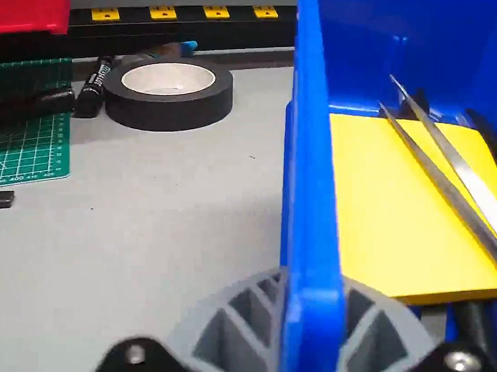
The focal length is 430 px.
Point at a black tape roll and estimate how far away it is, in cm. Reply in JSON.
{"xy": [189, 98], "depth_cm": 33.8}
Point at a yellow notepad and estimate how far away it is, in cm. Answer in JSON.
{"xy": [402, 242], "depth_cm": 14.3}
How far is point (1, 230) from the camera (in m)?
0.223
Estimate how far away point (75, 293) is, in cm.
19.4
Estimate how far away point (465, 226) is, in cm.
15.2
